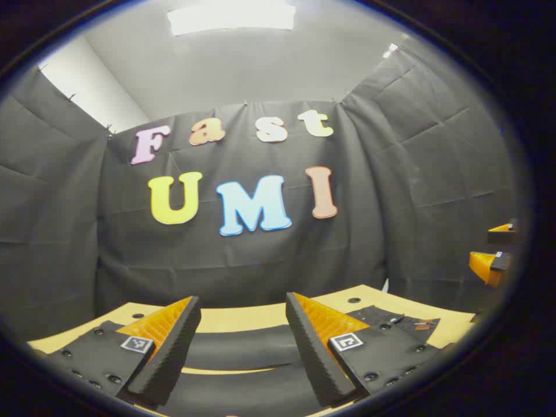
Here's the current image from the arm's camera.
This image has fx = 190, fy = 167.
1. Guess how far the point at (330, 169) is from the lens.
1251 mm, roughly.
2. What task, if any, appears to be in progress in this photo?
No manipulation task is evident; the gripper is simply facing a dark backdrop with colourful letters on it.
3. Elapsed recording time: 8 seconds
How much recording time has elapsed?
The elapsed recording time is 8 seconds.
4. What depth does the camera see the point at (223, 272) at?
I'd estimate 994 mm.
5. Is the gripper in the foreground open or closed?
It is open
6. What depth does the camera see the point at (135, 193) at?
Somewhere near 1056 mm.
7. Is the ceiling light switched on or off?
Switched on
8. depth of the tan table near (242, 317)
Maybe 632 mm.
